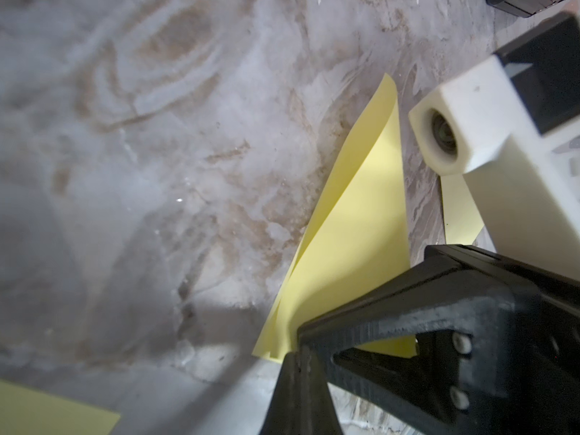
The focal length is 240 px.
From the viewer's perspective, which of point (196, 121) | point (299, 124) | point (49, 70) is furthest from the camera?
point (299, 124)

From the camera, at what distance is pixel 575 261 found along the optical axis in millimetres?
81

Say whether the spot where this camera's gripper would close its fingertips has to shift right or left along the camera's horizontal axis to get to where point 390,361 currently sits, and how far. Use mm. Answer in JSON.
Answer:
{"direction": "right", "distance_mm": 43}

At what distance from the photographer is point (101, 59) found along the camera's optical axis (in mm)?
70

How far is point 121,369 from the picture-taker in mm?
75

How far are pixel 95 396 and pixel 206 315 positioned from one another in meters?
0.034

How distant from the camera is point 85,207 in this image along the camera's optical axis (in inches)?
2.71

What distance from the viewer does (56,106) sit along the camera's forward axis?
6.5 centimetres

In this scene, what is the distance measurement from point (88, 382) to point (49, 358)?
0.039ft

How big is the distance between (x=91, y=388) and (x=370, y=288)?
0.113 meters

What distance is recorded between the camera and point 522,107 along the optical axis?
7.5 cm

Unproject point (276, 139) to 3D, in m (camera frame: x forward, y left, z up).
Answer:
(0.104, 0.006, 0.031)

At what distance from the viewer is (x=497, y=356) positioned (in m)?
0.078

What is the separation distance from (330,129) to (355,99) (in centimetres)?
2.8

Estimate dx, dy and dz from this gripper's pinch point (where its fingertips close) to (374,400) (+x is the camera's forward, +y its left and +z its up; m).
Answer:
(0.008, -0.031, -0.022)

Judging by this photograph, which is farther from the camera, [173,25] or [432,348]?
[432,348]

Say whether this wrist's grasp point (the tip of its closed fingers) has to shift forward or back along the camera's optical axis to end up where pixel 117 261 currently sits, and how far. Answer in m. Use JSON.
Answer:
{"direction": "back", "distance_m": 0.021}

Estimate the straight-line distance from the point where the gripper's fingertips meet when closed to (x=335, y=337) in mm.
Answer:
16

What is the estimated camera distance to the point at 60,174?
0.066 meters

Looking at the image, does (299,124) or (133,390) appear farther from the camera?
(299,124)

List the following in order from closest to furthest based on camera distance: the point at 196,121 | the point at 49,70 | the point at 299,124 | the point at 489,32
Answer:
the point at 49,70, the point at 196,121, the point at 299,124, the point at 489,32

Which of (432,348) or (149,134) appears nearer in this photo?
(149,134)

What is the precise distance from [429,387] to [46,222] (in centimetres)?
14.7

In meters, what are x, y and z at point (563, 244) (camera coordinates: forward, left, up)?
(0.082, -0.099, -0.009)

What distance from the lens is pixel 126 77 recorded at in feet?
0.240

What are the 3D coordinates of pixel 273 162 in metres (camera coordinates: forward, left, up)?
(0.104, 0.006, 0.022)
